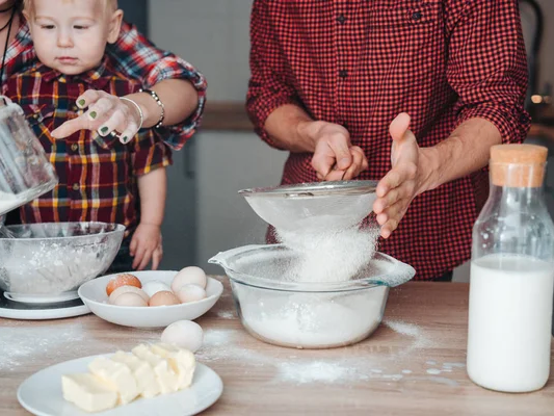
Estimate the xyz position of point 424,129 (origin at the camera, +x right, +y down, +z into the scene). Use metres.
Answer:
(0.33, -0.17, 1.73)

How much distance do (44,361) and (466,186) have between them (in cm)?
108

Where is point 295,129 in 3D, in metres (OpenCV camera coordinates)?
(0.04, -0.18, 1.76)

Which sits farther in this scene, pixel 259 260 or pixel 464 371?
pixel 259 260

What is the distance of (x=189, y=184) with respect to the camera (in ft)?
12.3

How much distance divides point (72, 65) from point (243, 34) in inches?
93.2

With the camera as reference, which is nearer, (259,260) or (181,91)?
(259,260)

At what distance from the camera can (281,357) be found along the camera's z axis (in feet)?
3.66

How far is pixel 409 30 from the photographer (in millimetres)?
1656

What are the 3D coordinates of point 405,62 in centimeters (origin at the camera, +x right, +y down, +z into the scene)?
(28, -31, 167)

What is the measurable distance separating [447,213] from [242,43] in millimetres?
2426

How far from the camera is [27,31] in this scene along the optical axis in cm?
174

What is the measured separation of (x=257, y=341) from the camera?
1178 mm

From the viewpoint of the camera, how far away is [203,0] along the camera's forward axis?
396 centimetres

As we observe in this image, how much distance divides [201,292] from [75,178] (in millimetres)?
653

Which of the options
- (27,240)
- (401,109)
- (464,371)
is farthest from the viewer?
(401,109)

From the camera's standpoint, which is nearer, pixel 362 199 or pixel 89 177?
pixel 362 199

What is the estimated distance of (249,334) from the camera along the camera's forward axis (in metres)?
1.20

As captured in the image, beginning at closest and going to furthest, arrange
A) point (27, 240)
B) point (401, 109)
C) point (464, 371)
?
point (464, 371)
point (27, 240)
point (401, 109)

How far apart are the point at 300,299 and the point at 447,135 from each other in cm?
80

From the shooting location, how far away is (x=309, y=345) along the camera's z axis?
114 centimetres

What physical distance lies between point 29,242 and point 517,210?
78 centimetres

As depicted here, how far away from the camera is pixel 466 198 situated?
1.82m
